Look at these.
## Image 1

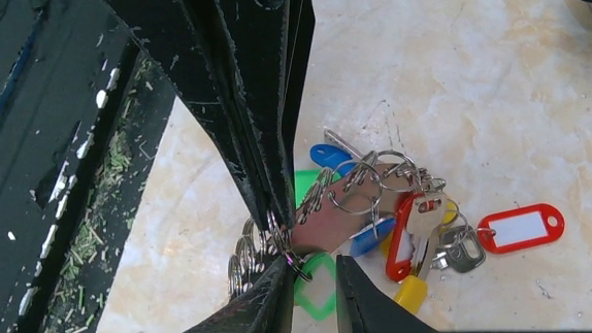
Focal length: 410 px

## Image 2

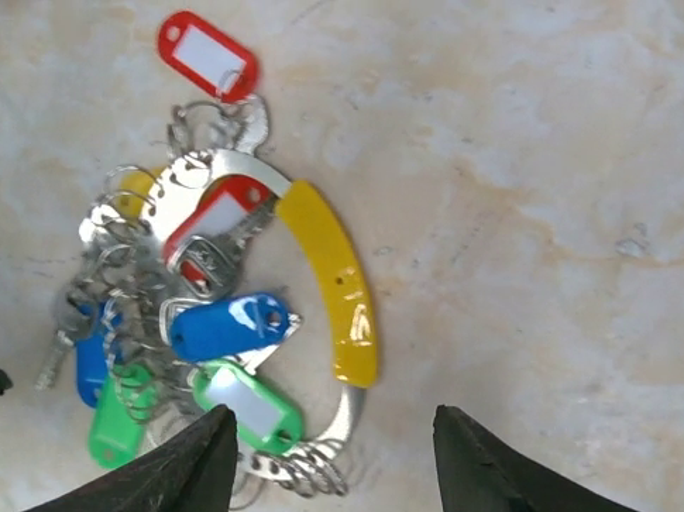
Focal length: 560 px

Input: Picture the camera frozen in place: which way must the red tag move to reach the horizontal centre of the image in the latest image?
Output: right
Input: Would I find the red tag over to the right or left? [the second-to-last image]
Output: right
